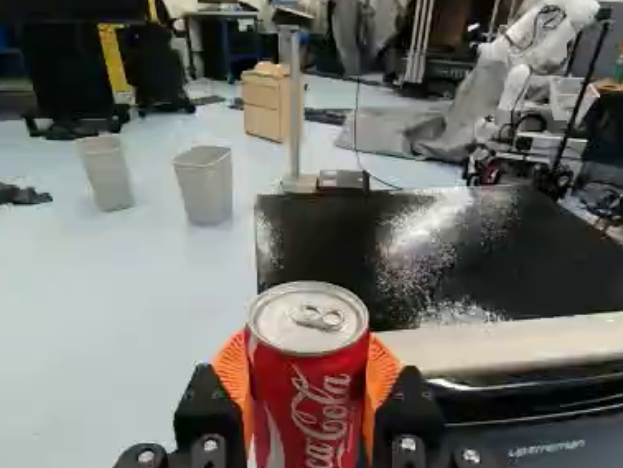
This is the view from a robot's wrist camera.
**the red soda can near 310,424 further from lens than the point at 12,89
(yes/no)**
no

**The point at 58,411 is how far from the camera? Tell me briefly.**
The point at 58,411 lies at roughly 115.3 centimeters from the camera.

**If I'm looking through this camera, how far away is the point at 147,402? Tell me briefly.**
The estimated depth of the point at 147,402 from the camera is 118.6 centimeters.

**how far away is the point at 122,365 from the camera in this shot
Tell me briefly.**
The camera is separated from the point at 122,365 by 133.2 centimeters.

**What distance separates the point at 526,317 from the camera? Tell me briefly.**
The point at 526,317 has a depth from the camera of 37.9 centimeters.

